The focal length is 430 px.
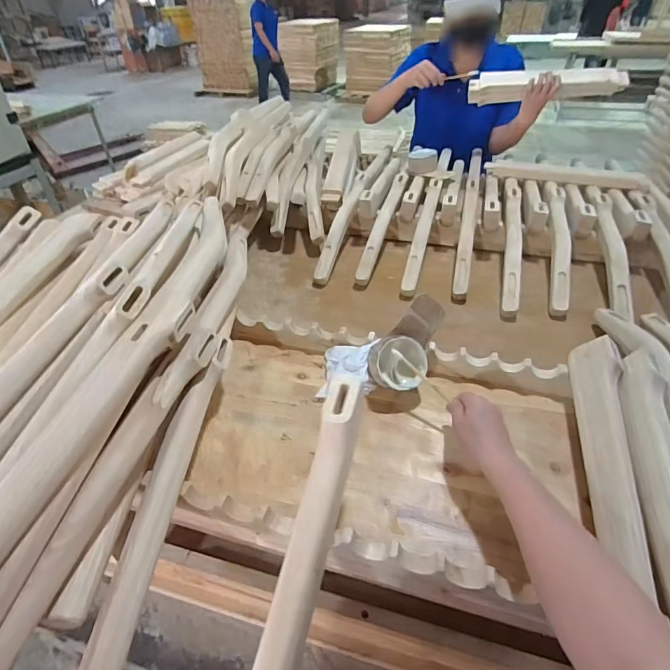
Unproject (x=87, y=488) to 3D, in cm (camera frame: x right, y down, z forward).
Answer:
(-25.4, 15.7, 44.9)

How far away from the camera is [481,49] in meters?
1.260

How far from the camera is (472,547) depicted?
50.4cm

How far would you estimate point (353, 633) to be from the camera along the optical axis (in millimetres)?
576

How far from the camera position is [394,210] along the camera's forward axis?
3.448ft

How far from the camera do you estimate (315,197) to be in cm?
109.0

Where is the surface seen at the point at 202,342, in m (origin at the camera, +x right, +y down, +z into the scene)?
(-0.186, 0.010, 0.607)

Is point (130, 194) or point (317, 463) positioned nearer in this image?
point (317, 463)

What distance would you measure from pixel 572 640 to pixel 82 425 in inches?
18.98

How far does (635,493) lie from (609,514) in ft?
0.146

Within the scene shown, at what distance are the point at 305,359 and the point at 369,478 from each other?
24.9 centimetres

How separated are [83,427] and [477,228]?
910mm

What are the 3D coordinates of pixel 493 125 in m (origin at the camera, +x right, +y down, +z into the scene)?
(0.501, -0.665, 1.340)

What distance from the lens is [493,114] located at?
130.9 centimetres

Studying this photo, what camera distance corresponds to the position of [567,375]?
2.093 ft

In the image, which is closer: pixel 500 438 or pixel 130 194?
pixel 500 438

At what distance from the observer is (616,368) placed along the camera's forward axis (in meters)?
0.605

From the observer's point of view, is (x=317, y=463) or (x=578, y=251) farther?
(x=578, y=251)

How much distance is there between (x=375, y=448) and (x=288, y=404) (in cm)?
15.3

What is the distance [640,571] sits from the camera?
1.376 feet

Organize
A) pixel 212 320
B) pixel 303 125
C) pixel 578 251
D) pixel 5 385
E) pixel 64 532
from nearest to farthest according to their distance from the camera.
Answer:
1. pixel 64 532
2. pixel 5 385
3. pixel 212 320
4. pixel 578 251
5. pixel 303 125

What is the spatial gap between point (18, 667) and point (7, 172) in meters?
1.690

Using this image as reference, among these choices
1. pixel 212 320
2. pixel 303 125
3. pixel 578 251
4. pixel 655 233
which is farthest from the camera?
pixel 303 125
